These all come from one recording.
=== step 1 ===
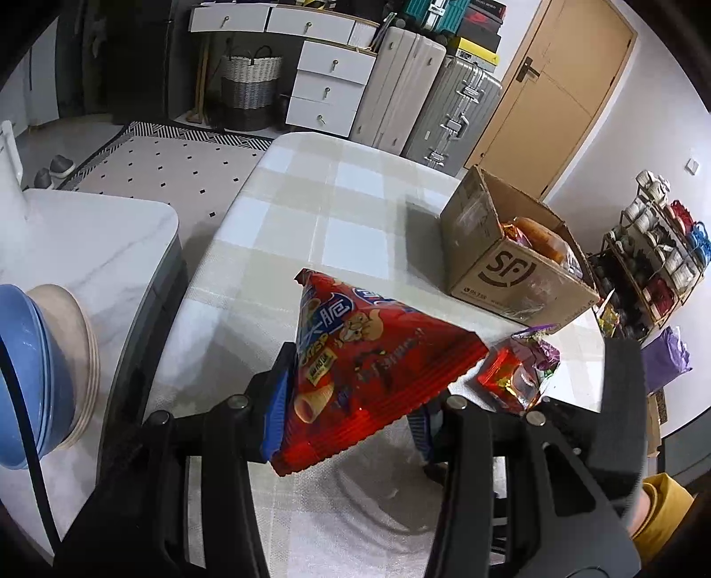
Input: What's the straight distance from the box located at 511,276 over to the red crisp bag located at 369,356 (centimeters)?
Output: 27.7 centimeters
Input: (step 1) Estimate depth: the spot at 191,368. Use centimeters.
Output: 20.1 centimeters
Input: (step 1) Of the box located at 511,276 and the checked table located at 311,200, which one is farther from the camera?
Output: The checked table
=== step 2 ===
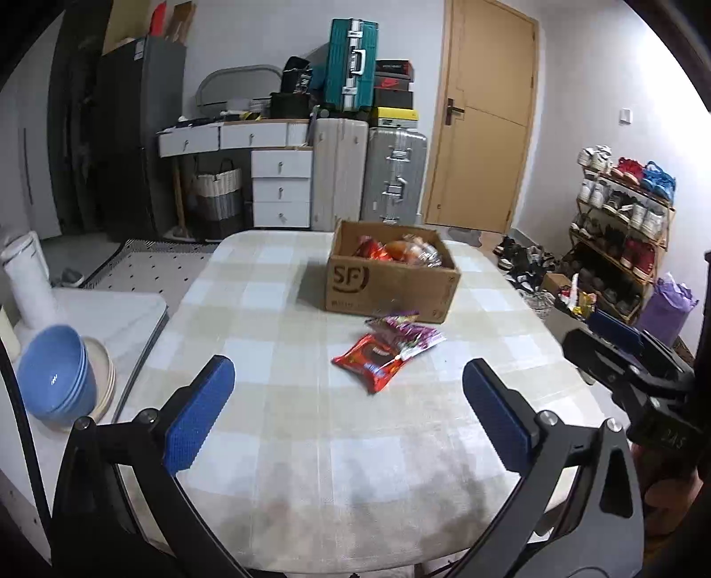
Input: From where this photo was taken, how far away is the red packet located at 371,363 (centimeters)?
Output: 42.6 centimeters
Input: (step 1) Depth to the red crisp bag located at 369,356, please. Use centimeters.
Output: 8.5 centimeters
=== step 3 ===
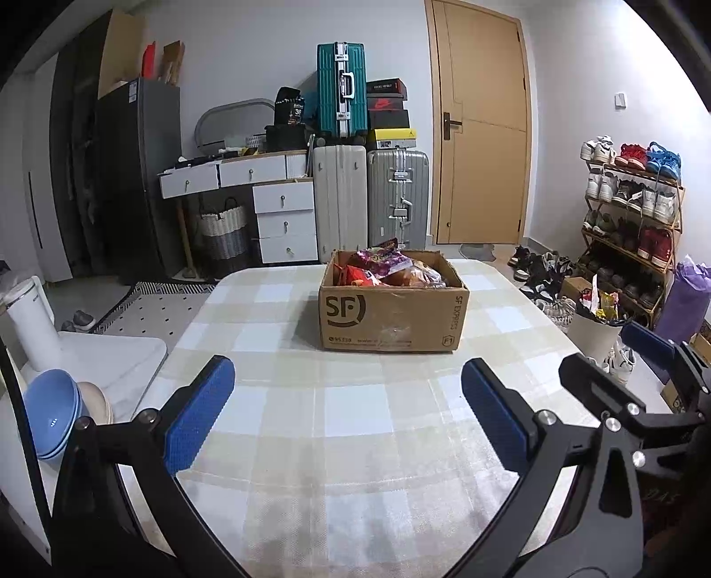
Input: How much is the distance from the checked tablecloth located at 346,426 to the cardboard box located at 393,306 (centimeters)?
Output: 18.3 centimeters
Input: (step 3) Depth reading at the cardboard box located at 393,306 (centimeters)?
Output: 39.9 centimeters
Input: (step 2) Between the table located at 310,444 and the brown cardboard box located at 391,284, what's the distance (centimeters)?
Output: 31.1 centimeters
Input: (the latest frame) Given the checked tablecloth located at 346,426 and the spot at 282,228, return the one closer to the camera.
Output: The checked tablecloth located at 346,426
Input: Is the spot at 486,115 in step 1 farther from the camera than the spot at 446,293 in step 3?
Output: Yes
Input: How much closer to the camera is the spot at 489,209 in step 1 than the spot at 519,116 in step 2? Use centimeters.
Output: 169.9 centimeters
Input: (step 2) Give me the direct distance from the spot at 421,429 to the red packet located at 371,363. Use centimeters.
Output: 13.9 centimeters
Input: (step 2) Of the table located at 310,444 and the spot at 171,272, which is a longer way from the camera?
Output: The spot at 171,272
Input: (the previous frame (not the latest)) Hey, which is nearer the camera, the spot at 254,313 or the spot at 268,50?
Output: The spot at 254,313
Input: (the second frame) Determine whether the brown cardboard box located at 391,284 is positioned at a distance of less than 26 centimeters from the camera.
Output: No
